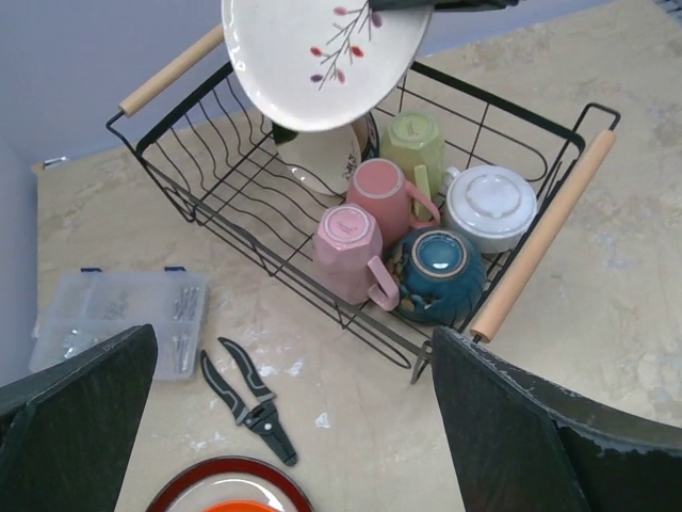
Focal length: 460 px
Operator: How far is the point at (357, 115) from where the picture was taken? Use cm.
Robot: 38.1 centimeters
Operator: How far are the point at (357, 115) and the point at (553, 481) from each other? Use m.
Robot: 0.342 meters
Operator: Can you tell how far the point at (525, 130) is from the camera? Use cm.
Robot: 71.3 centimeters
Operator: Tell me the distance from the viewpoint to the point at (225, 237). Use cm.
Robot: 65.1 centimeters
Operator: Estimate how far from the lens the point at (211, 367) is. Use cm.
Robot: 55.5 centimeters
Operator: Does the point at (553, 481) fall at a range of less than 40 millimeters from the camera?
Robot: No
